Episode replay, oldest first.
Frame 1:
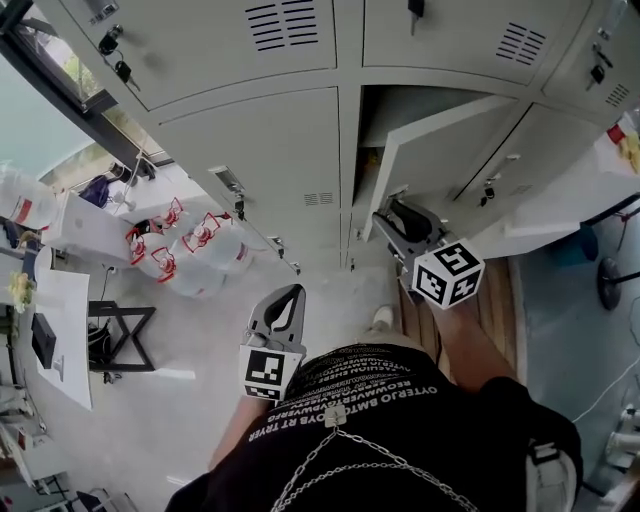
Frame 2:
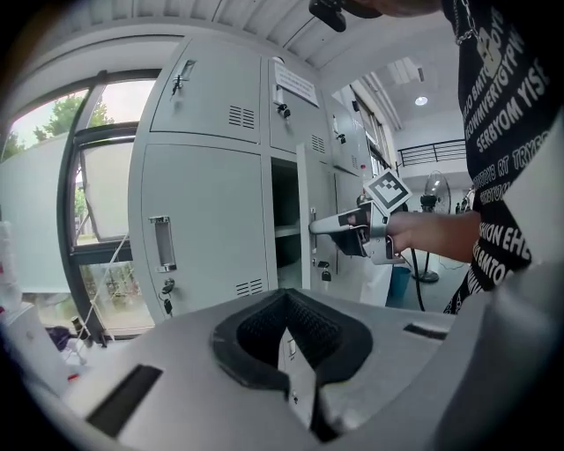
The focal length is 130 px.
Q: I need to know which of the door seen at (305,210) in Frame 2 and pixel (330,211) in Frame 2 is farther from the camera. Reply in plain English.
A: Between the door seen at (305,210) in Frame 2 and pixel (330,211) in Frame 2, the more distant from the lens is pixel (330,211) in Frame 2.
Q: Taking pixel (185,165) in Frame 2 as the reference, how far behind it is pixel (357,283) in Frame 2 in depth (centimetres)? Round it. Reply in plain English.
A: Along the optical axis, pixel (357,283) in Frame 2 is offset behind pixel (185,165) in Frame 2 by 44 centimeters.
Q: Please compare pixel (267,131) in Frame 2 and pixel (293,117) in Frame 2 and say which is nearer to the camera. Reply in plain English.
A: Comparing pixel (267,131) in Frame 2 with pixel (293,117) in Frame 2, the nearer to the camera is pixel (267,131) in Frame 2.
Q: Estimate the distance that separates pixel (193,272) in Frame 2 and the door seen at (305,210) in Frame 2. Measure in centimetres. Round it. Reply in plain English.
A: The distance of pixel (193,272) in Frame 2 from the door seen at (305,210) in Frame 2 is about 27 centimeters.
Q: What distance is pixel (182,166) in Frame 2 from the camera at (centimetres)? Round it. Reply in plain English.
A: Measured from the camera, pixel (182,166) in Frame 2 is 22 centimeters away.
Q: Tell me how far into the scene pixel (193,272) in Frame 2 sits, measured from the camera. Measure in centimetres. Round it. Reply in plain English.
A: Measured from the camera, pixel (193,272) in Frame 2 is 24 centimeters away.
